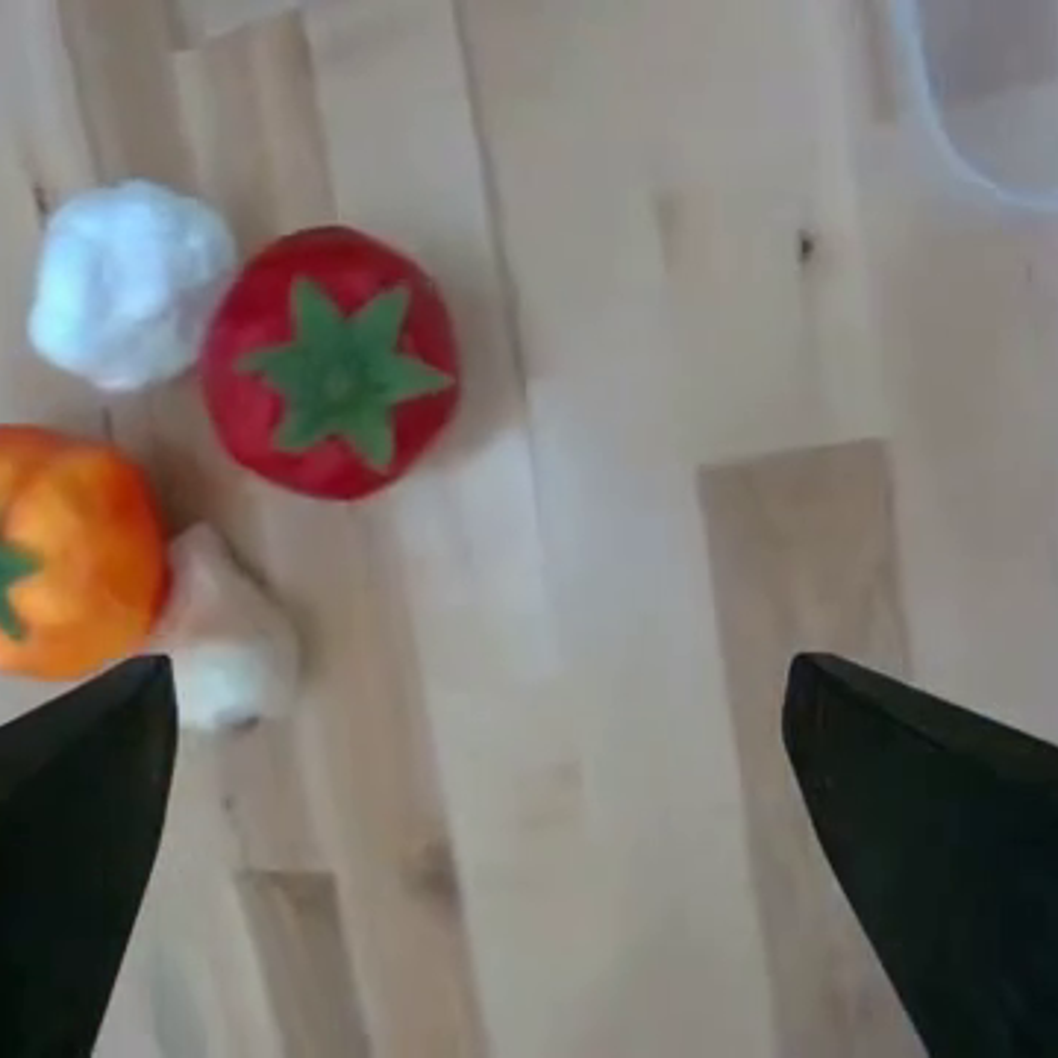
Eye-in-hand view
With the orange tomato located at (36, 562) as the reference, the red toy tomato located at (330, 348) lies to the right in the picture.
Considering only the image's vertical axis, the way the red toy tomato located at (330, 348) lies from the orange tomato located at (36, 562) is up.
